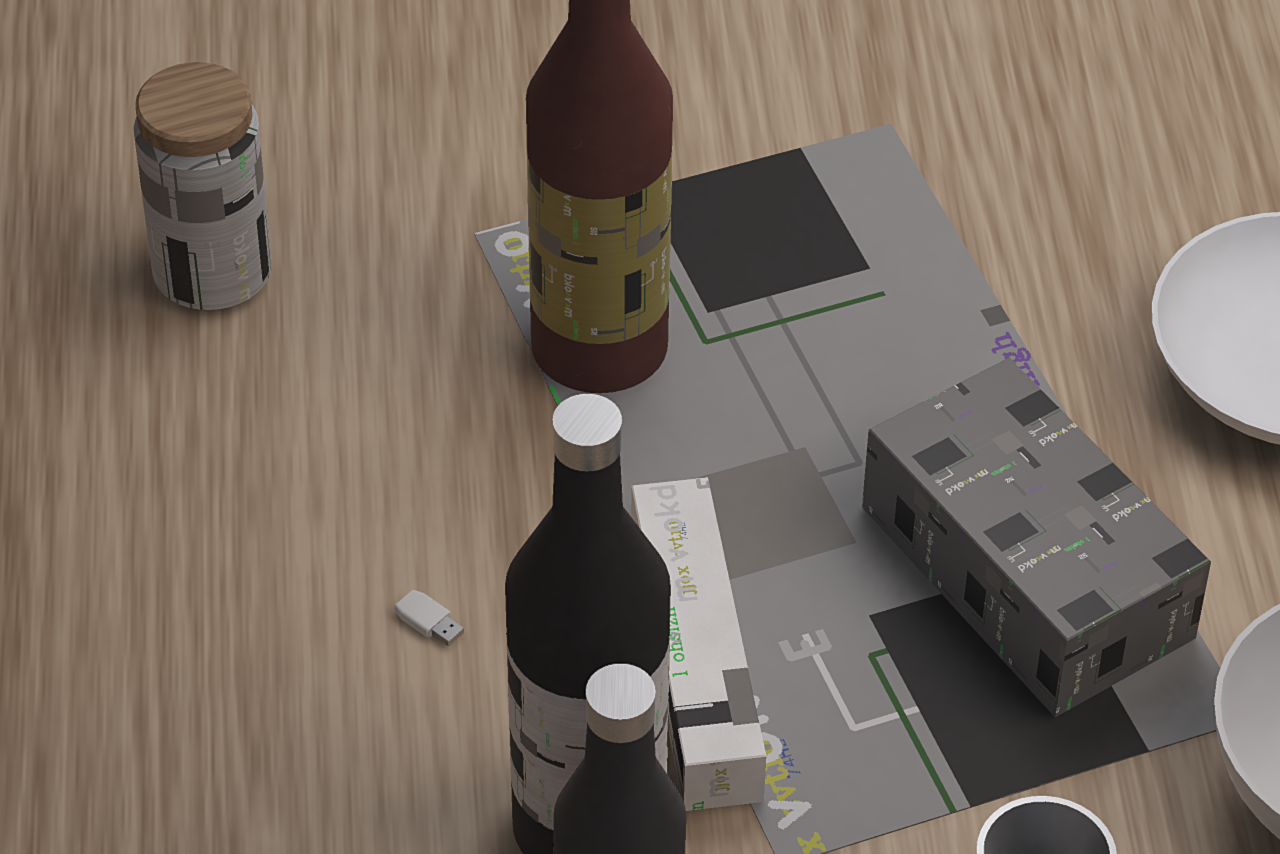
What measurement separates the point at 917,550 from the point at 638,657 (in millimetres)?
288

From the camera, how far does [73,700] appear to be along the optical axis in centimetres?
186.3

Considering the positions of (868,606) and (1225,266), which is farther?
(1225,266)

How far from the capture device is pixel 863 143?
2.133 m

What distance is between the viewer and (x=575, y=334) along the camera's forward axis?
1970mm

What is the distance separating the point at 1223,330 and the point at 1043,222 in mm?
128

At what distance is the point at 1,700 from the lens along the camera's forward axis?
1.863m

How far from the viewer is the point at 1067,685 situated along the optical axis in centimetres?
184.3

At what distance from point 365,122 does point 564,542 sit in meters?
0.574

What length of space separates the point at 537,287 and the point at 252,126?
176mm

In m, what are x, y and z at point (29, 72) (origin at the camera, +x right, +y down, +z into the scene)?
(-0.361, -0.210, 2.168)

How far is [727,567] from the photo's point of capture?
6.307 feet

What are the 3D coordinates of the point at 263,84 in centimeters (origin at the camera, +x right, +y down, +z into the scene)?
(-22.2, -20.2, 216.3)

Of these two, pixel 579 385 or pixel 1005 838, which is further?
pixel 579 385

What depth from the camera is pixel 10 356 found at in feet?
6.623

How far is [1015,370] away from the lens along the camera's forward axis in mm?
1929

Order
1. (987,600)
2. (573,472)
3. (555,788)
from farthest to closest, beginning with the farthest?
(987,600), (555,788), (573,472)

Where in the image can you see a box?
[1034,535]
